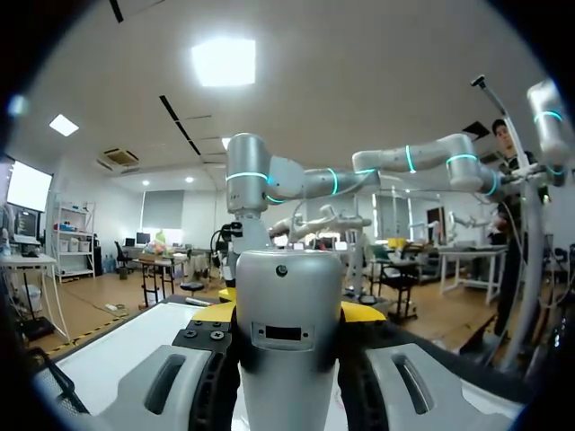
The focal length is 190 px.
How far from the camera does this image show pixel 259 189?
408 mm

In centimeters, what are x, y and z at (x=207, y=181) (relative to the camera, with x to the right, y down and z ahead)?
(-214.3, -103.2, 446.8)

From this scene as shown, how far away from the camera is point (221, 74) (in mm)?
1374

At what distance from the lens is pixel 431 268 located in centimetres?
356.1

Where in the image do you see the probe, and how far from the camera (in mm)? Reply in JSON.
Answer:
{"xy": [287, 341], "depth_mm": 69}

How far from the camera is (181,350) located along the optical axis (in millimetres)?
51

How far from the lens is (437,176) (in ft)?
12.568

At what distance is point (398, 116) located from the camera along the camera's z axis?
2068 millimetres

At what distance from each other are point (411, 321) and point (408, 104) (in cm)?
270.0

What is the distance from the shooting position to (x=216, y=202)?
15.389ft

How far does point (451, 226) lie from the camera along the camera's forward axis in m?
2.663

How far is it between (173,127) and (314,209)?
3.882 meters

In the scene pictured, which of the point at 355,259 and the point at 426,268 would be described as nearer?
the point at 355,259

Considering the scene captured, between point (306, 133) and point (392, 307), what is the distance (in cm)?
286.4

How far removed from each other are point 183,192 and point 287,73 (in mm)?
4158

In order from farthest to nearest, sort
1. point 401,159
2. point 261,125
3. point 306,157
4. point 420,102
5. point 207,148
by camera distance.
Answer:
1. point 306,157
2. point 207,148
3. point 261,125
4. point 420,102
5. point 401,159

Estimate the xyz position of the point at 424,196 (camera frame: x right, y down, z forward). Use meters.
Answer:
(3.834, -0.751, 4.503)

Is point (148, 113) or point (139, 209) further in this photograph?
point (139, 209)
